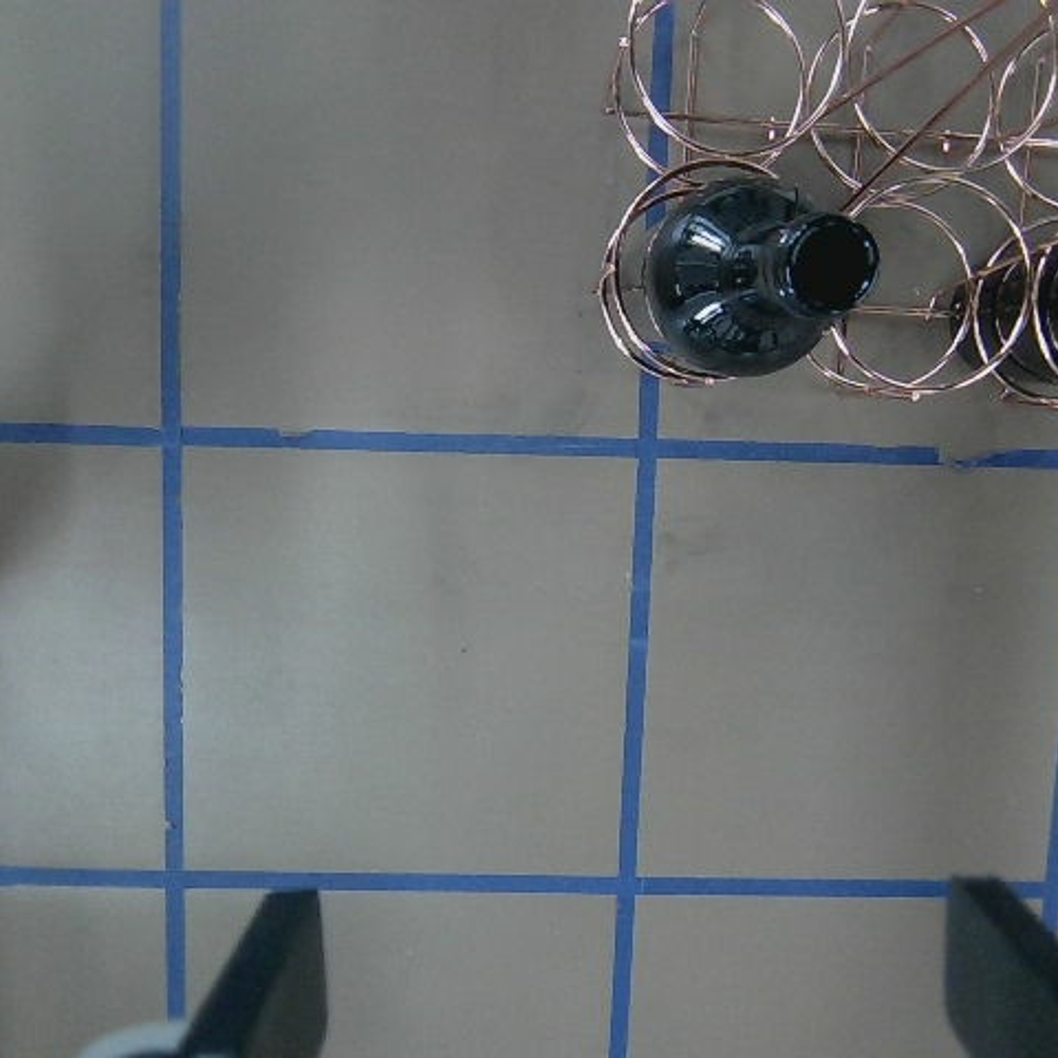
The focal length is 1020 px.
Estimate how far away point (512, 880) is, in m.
0.554
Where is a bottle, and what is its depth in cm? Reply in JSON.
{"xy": [790, 276], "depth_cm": 27.3}
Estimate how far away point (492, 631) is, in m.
0.537
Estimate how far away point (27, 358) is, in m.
0.515
